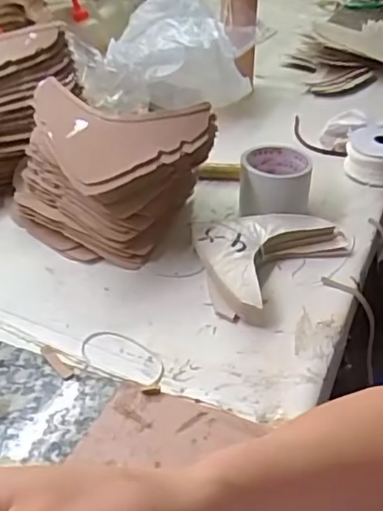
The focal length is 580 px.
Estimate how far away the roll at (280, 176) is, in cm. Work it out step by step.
Edges: (239, 180), (310, 180)
Actual size ~ 9.2 cm
Size in the image = 310 - 239 = 71 px
Distance = focal length * actual size / size in the image = 580 * 9.2 / 71 = 75.2 cm
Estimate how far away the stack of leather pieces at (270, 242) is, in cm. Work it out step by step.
Edges: (194, 247), (352, 247)
Actual size ~ 18.3 cm
Size in the image = 352 - 194 = 158 px
Distance = focal length * actual size / size in the image = 580 * 18.3 / 158 = 67.2 cm
